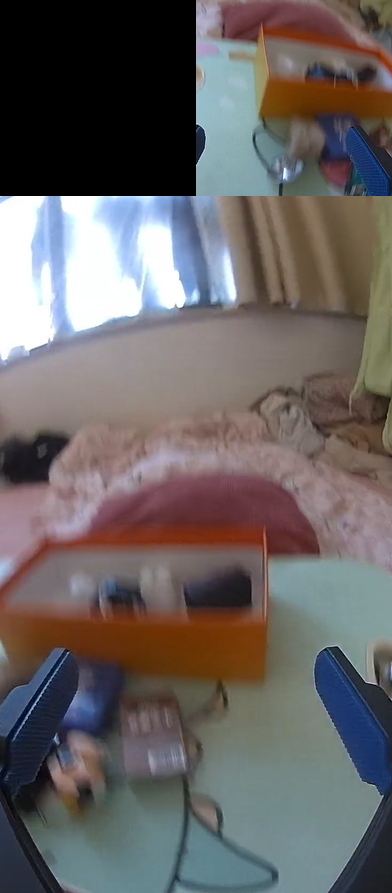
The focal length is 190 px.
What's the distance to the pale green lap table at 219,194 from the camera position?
0.165 meters
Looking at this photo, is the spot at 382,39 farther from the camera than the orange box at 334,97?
Yes
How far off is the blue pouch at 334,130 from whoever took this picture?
0.249 meters
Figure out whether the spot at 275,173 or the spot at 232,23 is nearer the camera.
The spot at 275,173
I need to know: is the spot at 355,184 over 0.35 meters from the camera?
No
